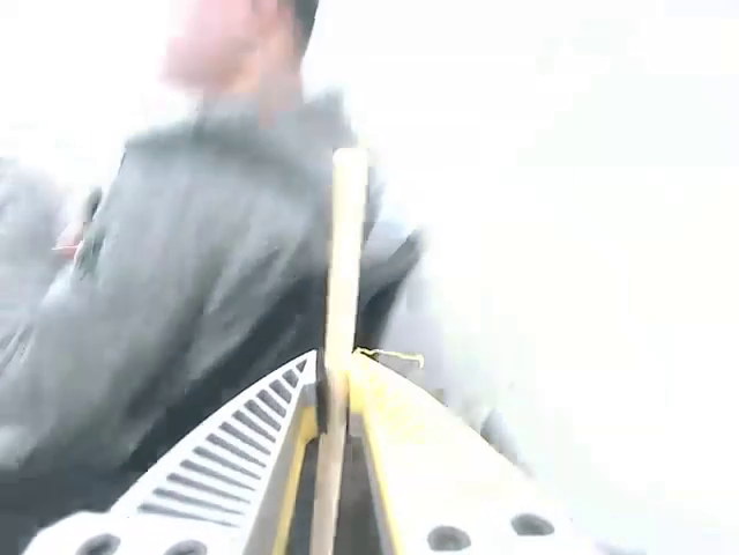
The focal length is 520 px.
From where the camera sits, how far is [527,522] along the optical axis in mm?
76
